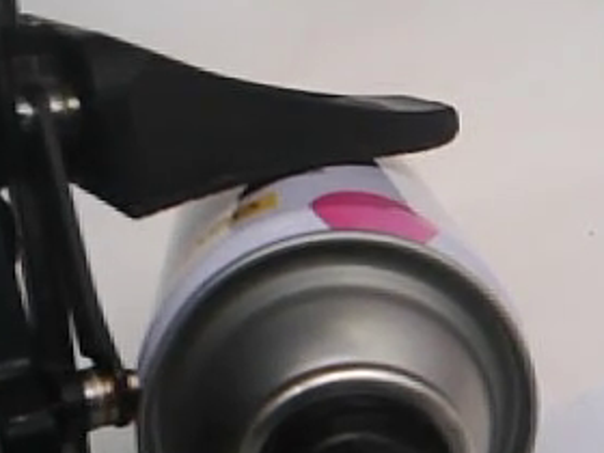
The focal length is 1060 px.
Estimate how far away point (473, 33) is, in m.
0.43
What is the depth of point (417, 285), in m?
0.14
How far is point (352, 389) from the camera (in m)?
0.13
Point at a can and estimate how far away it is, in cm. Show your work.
Location: (335, 339)
Edge pixels: (138, 425), (508, 306)
Size in pixels = sqrt((508 - 138)^2 + (425 - 306)^2) = 389 px
True size ≈ 5.1 cm
Distance = focal length * true size / size in pixels = 1060 * 5.1 / 389 = 13.9 cm
